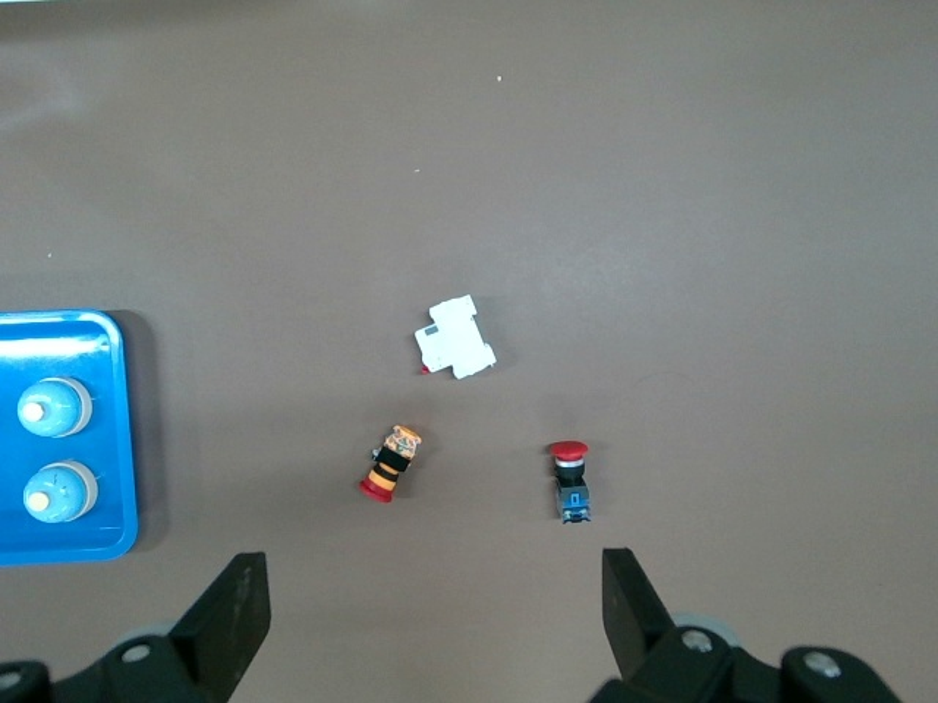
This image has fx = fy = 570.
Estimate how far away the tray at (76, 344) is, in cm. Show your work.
Real span ≈ 26.1 cm
Opposite edges: (68, 311), (68, 561)
Span in pixels = 561 - 311 = 250 px
Depth = focal length * real span / span in pixels = 570 * 26.1 / 250 = 59.5 cm
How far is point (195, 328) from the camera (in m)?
0.60
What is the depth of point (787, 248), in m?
0.59
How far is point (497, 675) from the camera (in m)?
0.62
